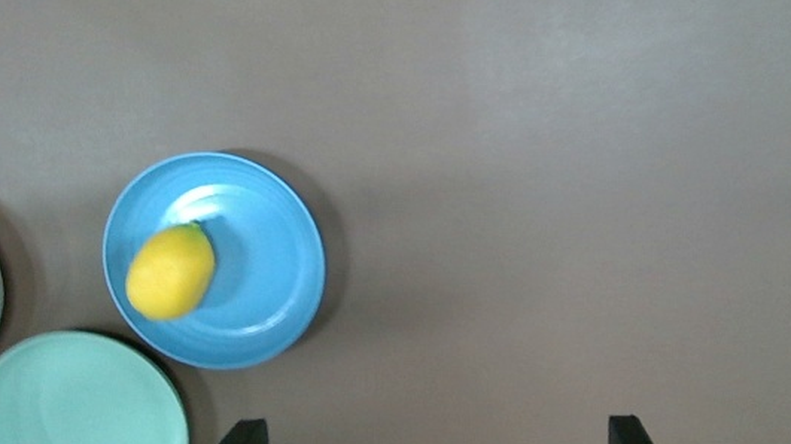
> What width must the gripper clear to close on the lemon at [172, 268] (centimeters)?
Approx. 8 cm
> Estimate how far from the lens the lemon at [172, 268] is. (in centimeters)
Approx. 49 cm
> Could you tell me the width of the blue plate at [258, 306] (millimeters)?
Approx. 204 mm
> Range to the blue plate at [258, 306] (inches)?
Approx. 21 in
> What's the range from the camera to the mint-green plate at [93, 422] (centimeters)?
Approx. 56 cm
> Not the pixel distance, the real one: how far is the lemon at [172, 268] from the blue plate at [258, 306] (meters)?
Approx. 0.09 m
